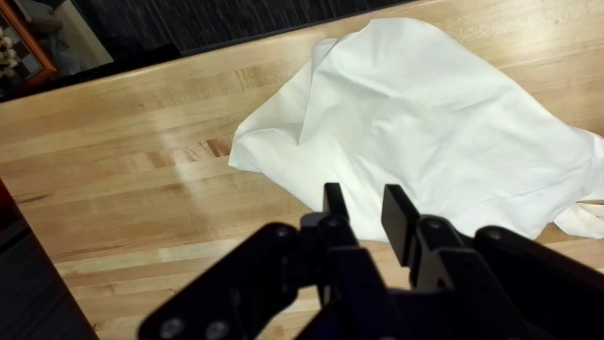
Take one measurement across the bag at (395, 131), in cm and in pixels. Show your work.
Physical span ≈ 42.4 cm
Edge pixels: (295, 75), (579, 236)
Span in pixels = √((579 − 295)² + (236 − 75)²) = 326 px
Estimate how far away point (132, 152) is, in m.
0.483
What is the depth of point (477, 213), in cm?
36.4
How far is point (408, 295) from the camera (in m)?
0.092
